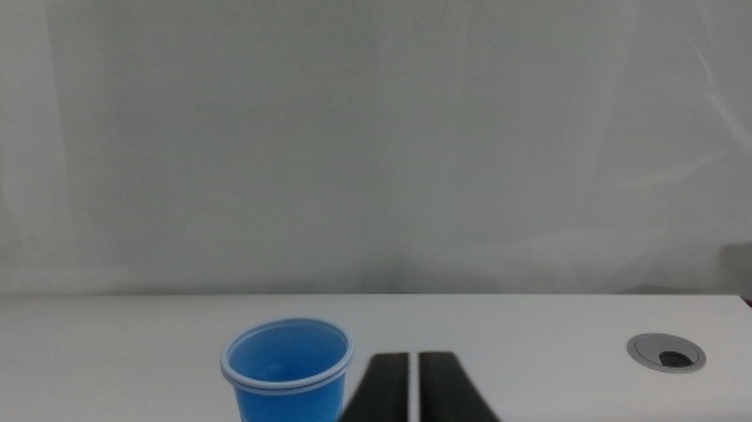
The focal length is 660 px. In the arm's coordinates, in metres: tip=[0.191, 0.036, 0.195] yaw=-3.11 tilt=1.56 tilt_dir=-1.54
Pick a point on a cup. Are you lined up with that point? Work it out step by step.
Cup: at (286, 396)
Where the gripper would land if it went straight down: below the picture
Error right in the picture ≈ -0.054 m
Error up in the picture ≈ 0.189 m
Picture right, in the arm's axes = (cos(yaw), sin(yaw)) = (cos(-3.11), sin(-3.11)) = (-1.000, -0.032)
Picture up, in the arm's axes = (-sin(yaw), cos(yaw)) = (0.032, -1.000)
Move = error right × picture right + error up × picture up = -0.054 × (-1.000, -0.032) + 0.189 × (0.032, -1.000) = (0.060, -0.187) m
Target = tip + move = (0.191, 0.036) + (0.060, -0.187) = (0.251, -0.151) m
Length of the move = √(0.060² + (-0.187)²) = 0.196 m
Lined up (within 0.02 m)? 0.196 ≥ 0.02, so no
